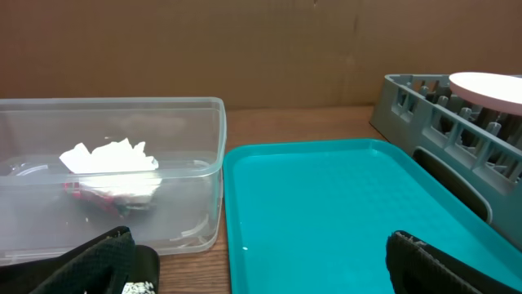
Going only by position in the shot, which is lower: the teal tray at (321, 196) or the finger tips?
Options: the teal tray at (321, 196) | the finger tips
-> the finger tips
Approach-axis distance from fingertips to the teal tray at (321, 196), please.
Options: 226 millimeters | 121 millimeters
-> 226 millimeters
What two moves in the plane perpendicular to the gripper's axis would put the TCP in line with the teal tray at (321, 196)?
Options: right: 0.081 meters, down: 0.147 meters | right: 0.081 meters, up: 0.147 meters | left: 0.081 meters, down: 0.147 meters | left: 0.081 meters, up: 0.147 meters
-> right: 0.081 meters, down: 0.147 meters
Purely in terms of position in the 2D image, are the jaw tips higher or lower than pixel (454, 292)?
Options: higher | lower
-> higher
